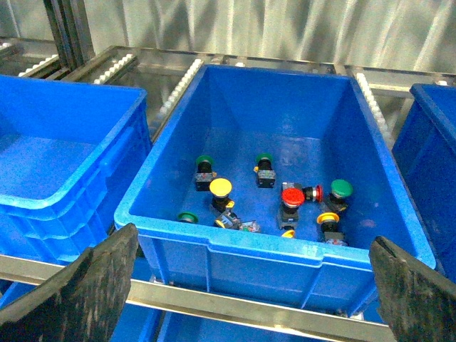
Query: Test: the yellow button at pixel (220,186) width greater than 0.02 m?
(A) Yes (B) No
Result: A
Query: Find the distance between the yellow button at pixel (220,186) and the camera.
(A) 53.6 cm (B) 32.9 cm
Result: A
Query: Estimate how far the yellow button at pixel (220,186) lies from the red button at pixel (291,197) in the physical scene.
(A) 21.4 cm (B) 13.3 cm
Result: B
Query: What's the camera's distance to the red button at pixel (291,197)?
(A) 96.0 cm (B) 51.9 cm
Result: B
